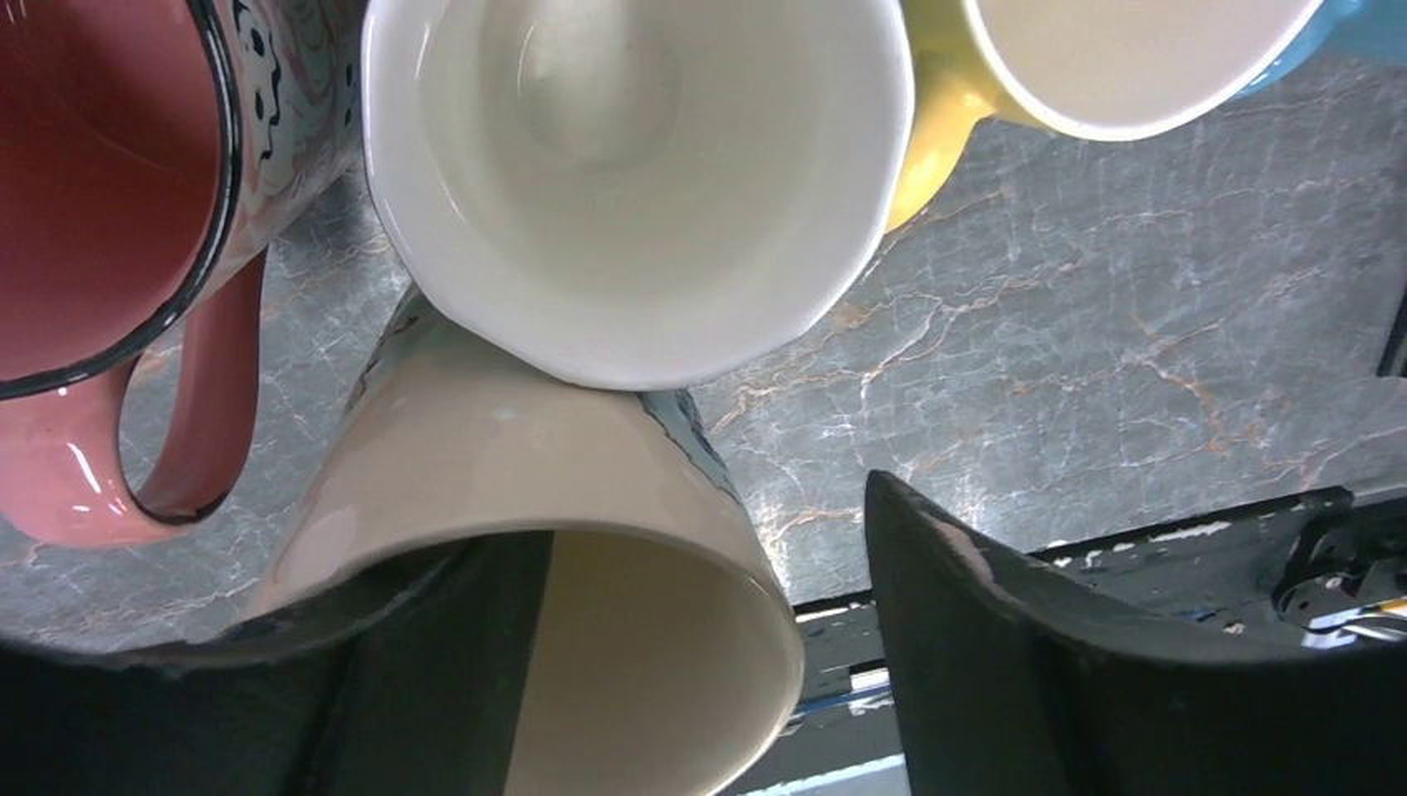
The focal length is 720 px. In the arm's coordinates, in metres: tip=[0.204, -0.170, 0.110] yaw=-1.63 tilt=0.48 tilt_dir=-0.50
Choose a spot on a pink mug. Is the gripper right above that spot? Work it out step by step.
Pink mug: at (183, 115)
Going straight down, the gripper lands at: (705, 490)
Offset right in the image ~ -0.113 m
Offset up in the image ~ 0.069 m
Image right, in the arm's axes = (cos(yaw), sin(yaw)) = (cos(-1.63), sin(-1.63)) = (-0.059, -0.998)
Image up, in the arm's axes = (-sin(yaw), cos(yaw)) = (0.998, -0.059)
Move = offset right * image right + offset up * image up = -0.113 * (-0.059, -0.998) + 0.069 * (0.998, -0.059) = (0.076, 0.109) m
Target = tip + move = (0.204, -0.170) + (0.076, 0.109) = (0.280, -0.061) m
Length of the move = sqrt(0.076**2 + 0.109**2) = 0.133 m
Lined up (within 0.02 m)? 0.133 >= 0.02, so no
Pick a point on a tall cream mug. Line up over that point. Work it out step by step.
Tall cream mug: at (481, 448)
Going straight down, the gripper lands at: (705, 490)
Offset right in the image ~ -0.039 m
Offset up in the image ~ 0.031 m
Image right, in the arm's axes = (cos(yaw), sin(yaw)) = (cos(-1.63), sin(-1.63)) = (-0.059, -0.998)
Image up, in the arm's axes = (-sin(yaw), cos(yaw)) = (0.998, -0.059)
Move = offset right * image right + offset up * image up = -0.039 * (-0.059, -0.998) + 0.031 * (0.998, -0.059) = (0.033, 0.037) m
Target = tip + move = (0.204, -0.170) + (0.033, 0.037) = (0.237, -0.133) m
Length of the move = sqrt(0.033**2 + 0.037**2) = 0.050 m
Lined up before the move (within 0.02 m)? 0.050 >= 0.02, so no
